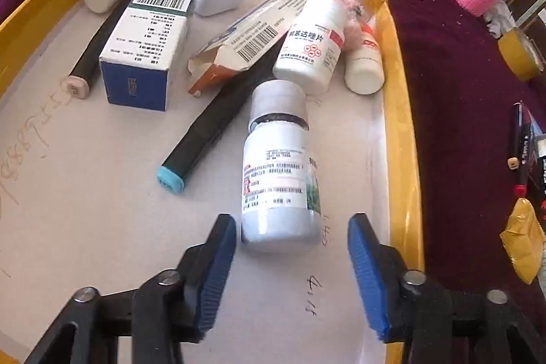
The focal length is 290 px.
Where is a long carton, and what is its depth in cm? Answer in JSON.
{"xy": [250, 35], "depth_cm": 15.5}
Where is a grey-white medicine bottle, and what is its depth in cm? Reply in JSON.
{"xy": [281, 173], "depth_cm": 11.7}
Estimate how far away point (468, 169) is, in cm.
22.4
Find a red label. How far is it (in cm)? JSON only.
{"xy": [336, 38], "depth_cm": 16.2}
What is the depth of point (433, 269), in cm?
16.3
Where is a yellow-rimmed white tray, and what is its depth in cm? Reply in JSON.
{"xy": [402, 111], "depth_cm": 16.6}
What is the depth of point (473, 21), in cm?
44.4
